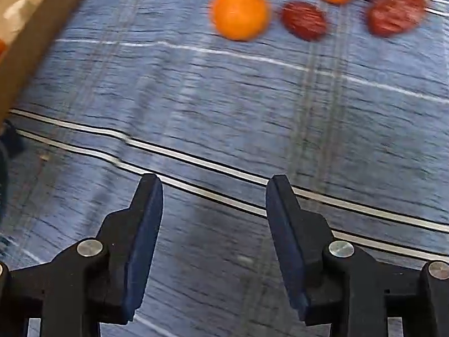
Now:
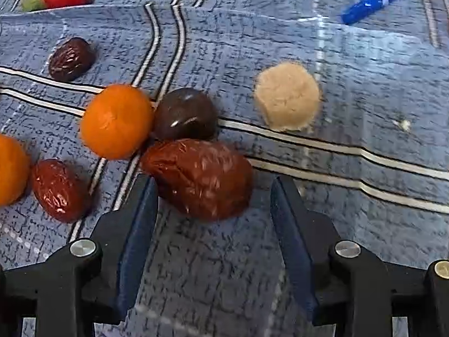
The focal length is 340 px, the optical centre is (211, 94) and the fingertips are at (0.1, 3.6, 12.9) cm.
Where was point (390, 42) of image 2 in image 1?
out of view
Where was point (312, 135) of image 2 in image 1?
out of view
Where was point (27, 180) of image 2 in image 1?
[268, 20]
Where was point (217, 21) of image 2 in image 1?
out of view
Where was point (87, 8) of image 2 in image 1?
out of view
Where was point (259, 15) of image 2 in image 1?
out of view
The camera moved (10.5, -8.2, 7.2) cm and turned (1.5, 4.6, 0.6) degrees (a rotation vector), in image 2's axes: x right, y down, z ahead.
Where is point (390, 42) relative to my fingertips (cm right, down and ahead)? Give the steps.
Match in image 1: out of view, so can't triangulate
Depth ≈ 14.0 cm
Right of the camera ≈ 8.3 cm
Down from the camera ≈ -2.4 cm
Offset = (right, down, depth) - fingertips = (8.3, -2.4, 14.0) - (0.1, 3.6, 12.9) = (8.2, -6.0, 1.1) cm
Is that point where the fingertips would close? no
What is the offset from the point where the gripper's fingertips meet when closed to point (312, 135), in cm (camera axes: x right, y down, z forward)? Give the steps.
Match in image 1: out of view, so can't triangulate
Depth ≈ 13.7 cm
Right of the camera = (x - centre x) * depth / focal length = (312 - 211) * 13.7 / 340 = 4.1 cm
Down from the camera = (y - centre y) * depth / focal length = (135 - 94) * 13.7 / 340 = 1.7 cm
Offset = (right, down, depth) - fingertips = (4.1, 1.7, 13.7) - (0.1, 3.6, 12.9) = (4.0, -1.9, 0.8) cm
Is that point where the fingertips would close? maybe
